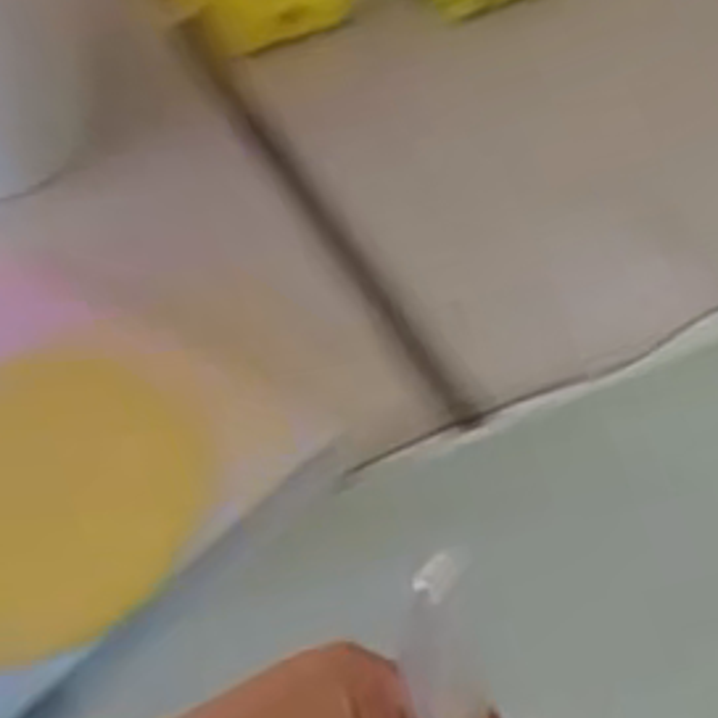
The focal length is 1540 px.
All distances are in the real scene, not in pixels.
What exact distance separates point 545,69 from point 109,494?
670 mm

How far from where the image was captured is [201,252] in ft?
3.566

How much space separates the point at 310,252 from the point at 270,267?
0.113 feet

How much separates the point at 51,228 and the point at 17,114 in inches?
4.47

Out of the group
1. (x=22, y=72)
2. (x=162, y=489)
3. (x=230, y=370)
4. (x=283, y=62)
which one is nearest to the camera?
(x=162, y=489)

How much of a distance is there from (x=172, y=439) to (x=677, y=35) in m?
0.696

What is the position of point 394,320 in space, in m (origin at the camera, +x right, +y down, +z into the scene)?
(0.022, -0.024, 0.967)

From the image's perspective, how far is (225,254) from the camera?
1.076 m

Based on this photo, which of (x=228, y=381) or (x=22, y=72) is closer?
(x=228, y=381)

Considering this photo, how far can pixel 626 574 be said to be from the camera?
41.13 inches

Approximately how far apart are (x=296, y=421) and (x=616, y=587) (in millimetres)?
329

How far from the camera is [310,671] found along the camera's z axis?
0.426m

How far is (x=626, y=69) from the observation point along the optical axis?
132.9 cm

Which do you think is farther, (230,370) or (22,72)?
(22,72)

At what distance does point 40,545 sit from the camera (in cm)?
79.8

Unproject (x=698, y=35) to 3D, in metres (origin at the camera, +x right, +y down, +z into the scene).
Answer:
(0.292, -0.278, 1.327)

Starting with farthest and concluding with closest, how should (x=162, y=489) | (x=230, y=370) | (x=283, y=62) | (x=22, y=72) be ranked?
(x=283, y=62)
(x=22, y=72)
(x=230, y=370)
(x=162, y=489)

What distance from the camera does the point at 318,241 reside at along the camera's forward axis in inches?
40.56

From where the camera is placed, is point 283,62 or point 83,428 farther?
point 283,62

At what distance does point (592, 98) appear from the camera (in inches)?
52.83

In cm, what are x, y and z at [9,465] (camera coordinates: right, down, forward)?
(-19.4, 5.9, 85.5)

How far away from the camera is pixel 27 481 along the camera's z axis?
843 mm

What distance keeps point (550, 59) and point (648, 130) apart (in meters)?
0.108
